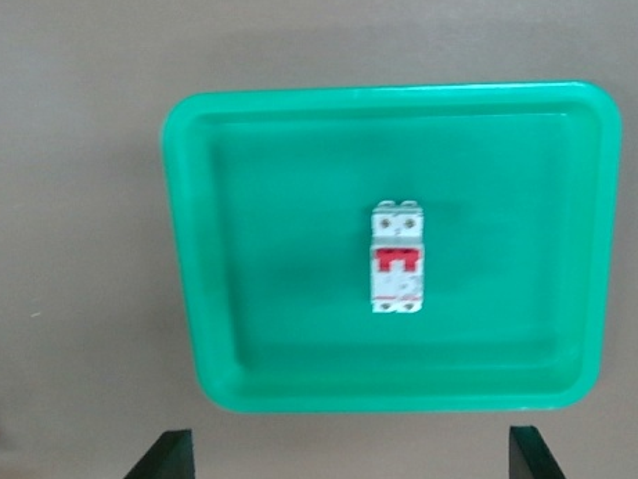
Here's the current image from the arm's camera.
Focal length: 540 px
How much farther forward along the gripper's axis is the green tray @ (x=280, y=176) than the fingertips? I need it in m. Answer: 0.272 m
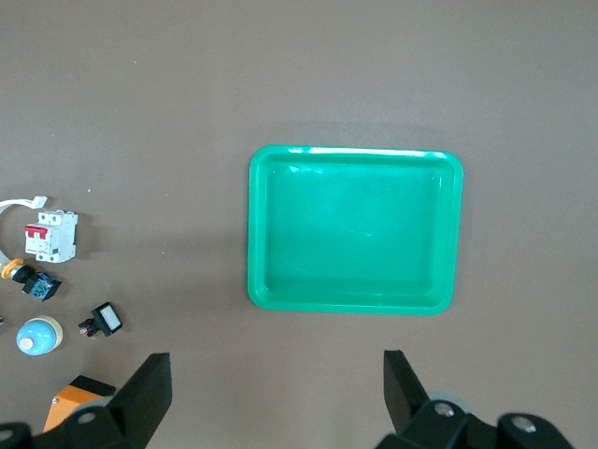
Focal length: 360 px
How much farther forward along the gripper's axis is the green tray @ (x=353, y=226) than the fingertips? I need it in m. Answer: 0.438 m
